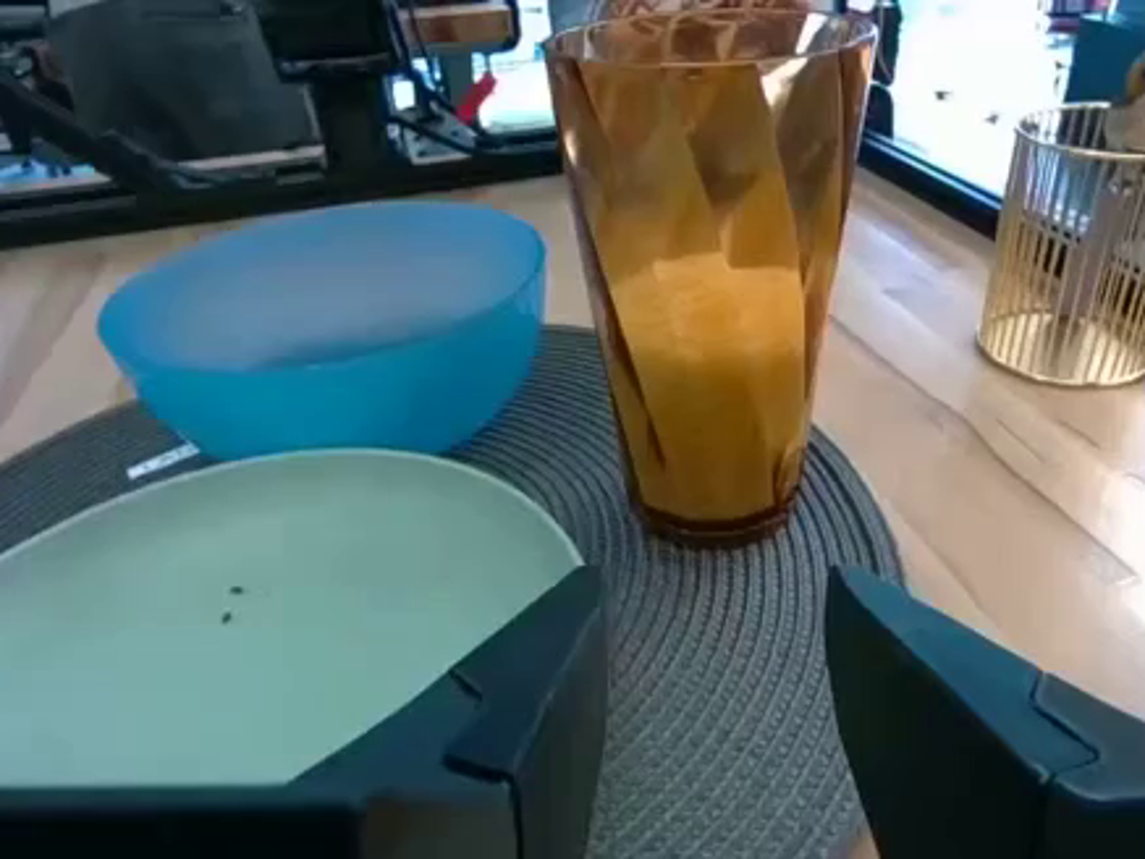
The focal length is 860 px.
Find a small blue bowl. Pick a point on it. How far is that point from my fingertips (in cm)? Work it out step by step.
Where the fingertips would meet: pixel (745, 619), depth ~ 10.9 cm
Small blue bowl: pixel (331, 331), depth ~ 42.7 cm
Ahead = object depth - fingertip depth = 42.7 - 10.9 = 31.8 cm
Right of the fingertips ~ -17.7 cm
Down from the fingertips ~ -9.0 cm
Total distance = sqrt(ahead**2 + right**2 + down**2) = sqrt(31.8**2 + (-17.7)**2 + (-9.0)**2) = 37.5 cm
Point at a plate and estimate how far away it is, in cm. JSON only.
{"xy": [179, 645], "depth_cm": 26.5}
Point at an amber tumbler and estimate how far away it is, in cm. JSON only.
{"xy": [708, 95], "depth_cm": 20.4}
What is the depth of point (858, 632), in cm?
9.3
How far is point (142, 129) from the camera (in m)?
0.671
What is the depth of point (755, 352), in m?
0.254
